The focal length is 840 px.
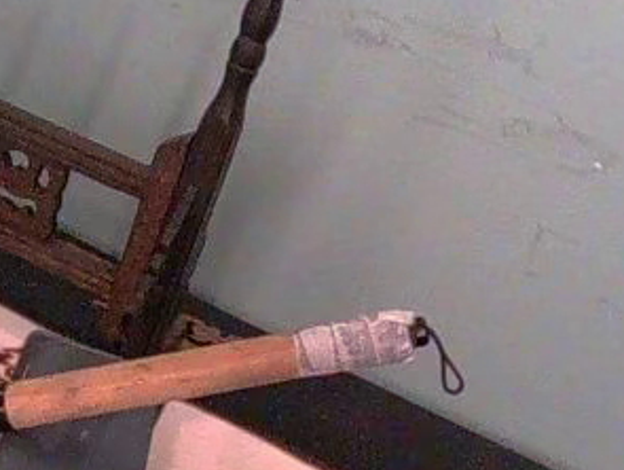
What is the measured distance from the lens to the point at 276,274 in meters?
0.450

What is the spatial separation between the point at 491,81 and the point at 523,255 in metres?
0.086

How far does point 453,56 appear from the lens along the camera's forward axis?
387 millimetres

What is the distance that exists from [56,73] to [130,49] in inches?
1.86

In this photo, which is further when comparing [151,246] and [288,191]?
[288,191]

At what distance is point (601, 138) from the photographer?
0.381 meters

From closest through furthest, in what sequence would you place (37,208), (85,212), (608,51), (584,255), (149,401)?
(149,401)
(37,208)
(608,51)
(584,255)
(85,212)

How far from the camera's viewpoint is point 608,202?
389mm

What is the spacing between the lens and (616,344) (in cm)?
41.0

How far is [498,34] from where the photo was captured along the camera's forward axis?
1.243ft

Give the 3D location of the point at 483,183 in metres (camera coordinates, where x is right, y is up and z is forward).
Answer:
(0.083, 0.025, 0.403)

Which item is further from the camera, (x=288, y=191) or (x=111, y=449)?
(x=288, y=191)

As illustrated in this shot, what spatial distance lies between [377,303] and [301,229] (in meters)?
0.056

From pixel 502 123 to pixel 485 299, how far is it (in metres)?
0.090

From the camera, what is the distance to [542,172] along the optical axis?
0.394 meters

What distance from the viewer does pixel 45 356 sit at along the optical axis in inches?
10.67

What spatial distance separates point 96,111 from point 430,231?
7.46 inches

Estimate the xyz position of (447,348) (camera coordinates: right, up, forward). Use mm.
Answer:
(71, -60, 437)

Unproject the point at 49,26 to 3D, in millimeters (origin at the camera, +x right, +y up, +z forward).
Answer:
(-138, 110, 441)

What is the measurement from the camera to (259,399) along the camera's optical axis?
39.8 centimetres

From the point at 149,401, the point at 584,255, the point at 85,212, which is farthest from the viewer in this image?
the point at 85,212

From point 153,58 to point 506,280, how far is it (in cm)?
21.2

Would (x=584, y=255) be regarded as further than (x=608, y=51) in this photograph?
Yes
